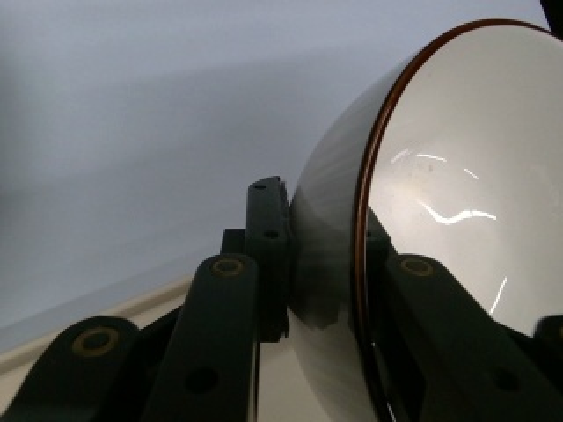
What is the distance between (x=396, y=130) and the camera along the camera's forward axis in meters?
0.141

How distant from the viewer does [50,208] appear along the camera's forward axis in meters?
0.137

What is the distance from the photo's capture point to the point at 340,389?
0.080 m

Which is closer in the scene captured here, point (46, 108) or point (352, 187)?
point (352, 187)

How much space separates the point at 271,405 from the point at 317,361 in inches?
3.54

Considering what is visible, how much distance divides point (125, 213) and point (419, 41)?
19.9cm

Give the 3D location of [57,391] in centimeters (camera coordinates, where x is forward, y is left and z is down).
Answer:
(4.9, 2.9, 2.3)

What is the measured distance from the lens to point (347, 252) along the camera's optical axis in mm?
75

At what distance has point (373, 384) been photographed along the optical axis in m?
0.070

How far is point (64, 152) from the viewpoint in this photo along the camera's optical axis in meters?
0.141

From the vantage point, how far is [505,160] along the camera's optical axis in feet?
0.496

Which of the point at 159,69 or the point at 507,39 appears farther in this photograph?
the point at 159,69

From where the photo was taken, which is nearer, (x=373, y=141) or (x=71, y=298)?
(x=373, y=141)

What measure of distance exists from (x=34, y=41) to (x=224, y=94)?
0.075 metres

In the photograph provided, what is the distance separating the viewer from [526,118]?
13.7 cm

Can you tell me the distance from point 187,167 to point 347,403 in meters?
0.114

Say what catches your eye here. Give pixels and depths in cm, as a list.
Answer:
- bowl (465, 218): 16.2 cm

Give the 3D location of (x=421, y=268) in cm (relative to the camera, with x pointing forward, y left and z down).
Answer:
(7.3, -2.6, 1.1)
